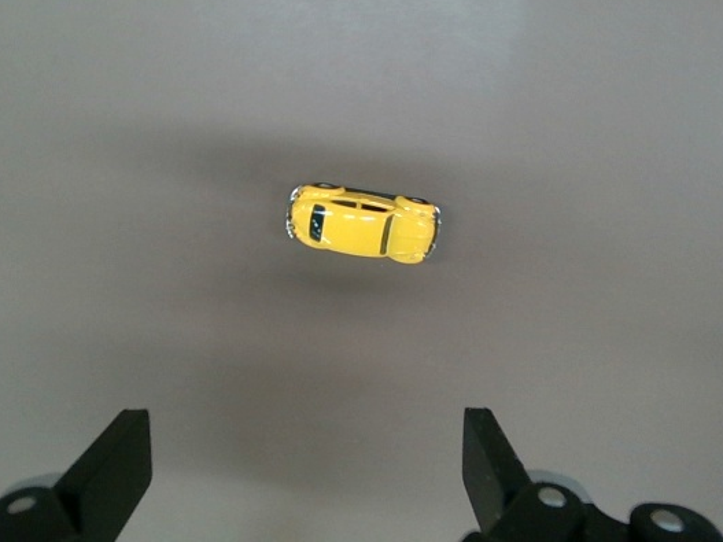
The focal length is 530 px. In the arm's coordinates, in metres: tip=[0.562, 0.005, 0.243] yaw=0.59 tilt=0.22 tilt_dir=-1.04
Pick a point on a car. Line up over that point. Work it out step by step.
Car: at (361, 224)
Going straight down, the gripper lands at: (330, 215)
Gap right in the image ≈ 0.021 m
Gap up in the image ≈ -0.006 m
Image right, in the arm's axes = (cos(yaw), sin(yaw)) = (cos(0.59), sin(0.59)) = (0.831, 0.556)
Image up, in the arm's axes = (-sin(yaw), cos(yaw)) = (-0.556, 0.831)
Move = gap right × image right + gap up × image up = 0.021 × (0.831, 0.556) + (-0.006) × (-0.556, 0.831) = (0.021, 0.007) m
New position = tip + move = (0.562, 0.005) + (0.021, 0.007) = (0.583, 0.012) m
Length of the move = √(0.021² + 0.007²) = 0.022 m
Lined up to begin with (within 0.02 m)? 0.022 ≥ 0.02, so no
